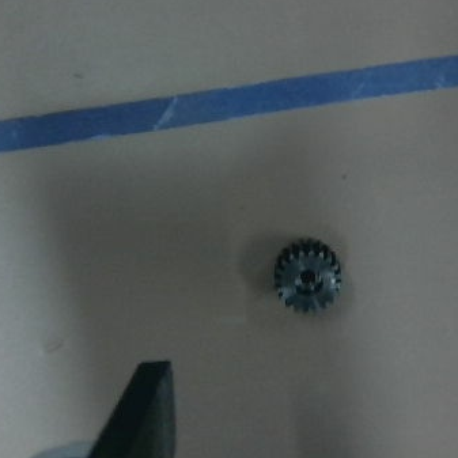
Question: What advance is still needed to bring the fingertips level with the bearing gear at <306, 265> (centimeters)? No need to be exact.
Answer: around 4cm

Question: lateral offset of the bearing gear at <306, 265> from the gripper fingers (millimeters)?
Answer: 15mm to the left

